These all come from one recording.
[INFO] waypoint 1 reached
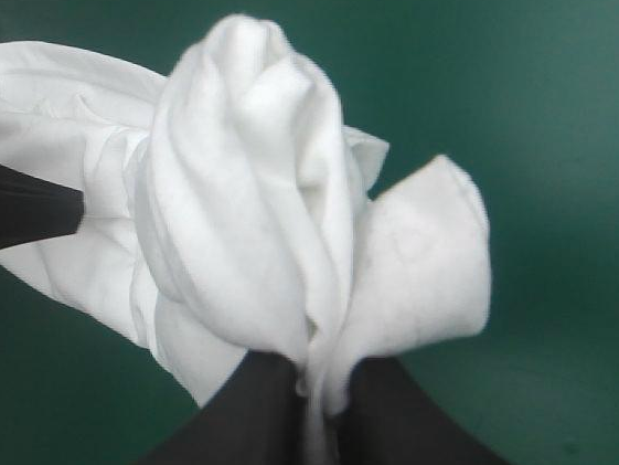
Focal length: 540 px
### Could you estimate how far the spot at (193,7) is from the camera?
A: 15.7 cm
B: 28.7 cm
B

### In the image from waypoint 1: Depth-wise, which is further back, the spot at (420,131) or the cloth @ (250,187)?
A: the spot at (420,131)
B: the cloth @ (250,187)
A

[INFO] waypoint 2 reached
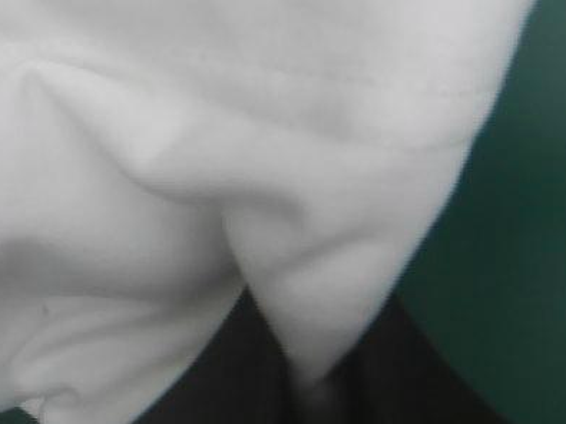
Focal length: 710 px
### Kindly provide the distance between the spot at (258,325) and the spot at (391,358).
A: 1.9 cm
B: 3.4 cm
A

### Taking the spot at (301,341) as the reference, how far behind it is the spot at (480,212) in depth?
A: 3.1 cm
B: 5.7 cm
B

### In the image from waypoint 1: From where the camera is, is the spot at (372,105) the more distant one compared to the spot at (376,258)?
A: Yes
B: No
A

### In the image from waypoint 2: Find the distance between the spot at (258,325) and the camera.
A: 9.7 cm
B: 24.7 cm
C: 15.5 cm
A

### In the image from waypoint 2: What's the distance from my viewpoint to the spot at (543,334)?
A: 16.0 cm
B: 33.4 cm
A

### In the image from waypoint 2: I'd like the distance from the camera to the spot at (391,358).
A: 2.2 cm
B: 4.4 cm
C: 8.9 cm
C

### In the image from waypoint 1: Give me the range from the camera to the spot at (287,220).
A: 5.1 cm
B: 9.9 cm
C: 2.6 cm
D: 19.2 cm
B

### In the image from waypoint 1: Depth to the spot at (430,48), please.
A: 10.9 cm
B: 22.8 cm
B

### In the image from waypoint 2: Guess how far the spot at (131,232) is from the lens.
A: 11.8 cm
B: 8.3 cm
A

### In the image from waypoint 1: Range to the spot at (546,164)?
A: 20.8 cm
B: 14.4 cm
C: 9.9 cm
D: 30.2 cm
A

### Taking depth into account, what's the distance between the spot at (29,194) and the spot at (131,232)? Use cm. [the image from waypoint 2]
1.8 cm.

